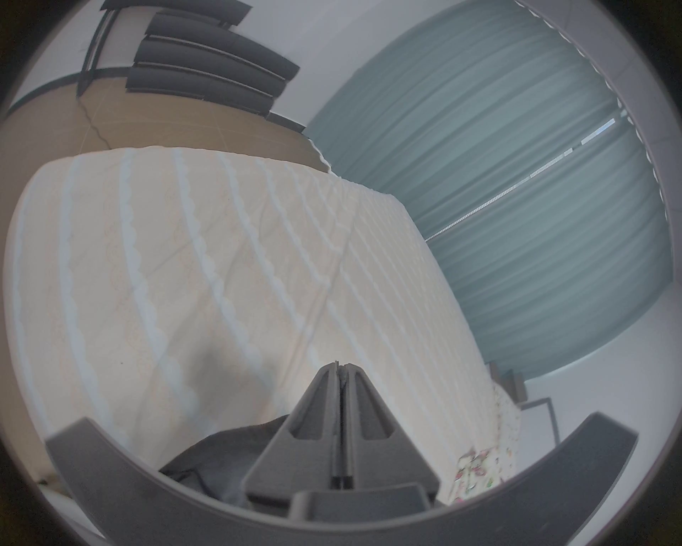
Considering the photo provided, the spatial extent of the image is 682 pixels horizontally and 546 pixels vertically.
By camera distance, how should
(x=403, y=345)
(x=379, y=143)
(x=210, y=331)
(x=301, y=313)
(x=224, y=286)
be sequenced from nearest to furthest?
(x=210, y=331)
(x=224, y=286)
(x=301, y=313)
(x=403, y=345)
(x=379, y=143)

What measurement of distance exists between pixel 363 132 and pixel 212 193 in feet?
5.421

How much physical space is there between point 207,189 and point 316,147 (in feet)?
6.098

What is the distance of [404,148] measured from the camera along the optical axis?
1.249 metres

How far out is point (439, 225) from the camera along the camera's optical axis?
129.0cm

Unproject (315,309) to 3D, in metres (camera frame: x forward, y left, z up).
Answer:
(0.260, 0.035, -0.053)

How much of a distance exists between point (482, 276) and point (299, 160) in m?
1.710

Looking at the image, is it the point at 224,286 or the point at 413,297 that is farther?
the point at 413,297

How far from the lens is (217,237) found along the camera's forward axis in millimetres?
202

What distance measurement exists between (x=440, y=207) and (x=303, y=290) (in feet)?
4.531

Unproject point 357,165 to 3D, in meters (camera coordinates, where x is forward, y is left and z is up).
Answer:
(1.497, -0.161, 0.957)

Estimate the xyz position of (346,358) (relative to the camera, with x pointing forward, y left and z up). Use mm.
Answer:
(257, -10, -126)

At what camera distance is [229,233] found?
0.218 m

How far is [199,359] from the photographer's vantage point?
13.5cm

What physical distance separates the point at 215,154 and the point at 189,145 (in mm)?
842

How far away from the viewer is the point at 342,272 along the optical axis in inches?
13.61

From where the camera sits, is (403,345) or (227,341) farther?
(403,345)

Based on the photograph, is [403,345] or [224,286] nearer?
[224,286]

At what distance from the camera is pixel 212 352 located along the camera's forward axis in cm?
14.7

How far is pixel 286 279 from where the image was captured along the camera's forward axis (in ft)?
0.831

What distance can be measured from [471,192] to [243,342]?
1543 millimetres

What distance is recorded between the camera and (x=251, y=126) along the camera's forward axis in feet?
3.641

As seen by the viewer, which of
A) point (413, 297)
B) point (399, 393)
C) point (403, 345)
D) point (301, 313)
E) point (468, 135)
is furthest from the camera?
point (468, 135)
